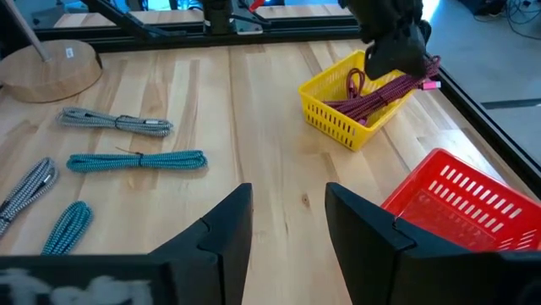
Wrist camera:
Using the gripper's own axes, the move from the fingertips to the red basket near (450, 199) is 19.1 centimeters to the right, 10.1 centimeters down and 17.0 centimeters forward.
To be level with the yellow basket near (324, 88), the gripper must still advance 31.1 centimeters.
For the TCP to aim directly at the yellow basket near (324, 88), the required in-plane correction is 6.9 centimeters to the right and 0.0 centimeters up.
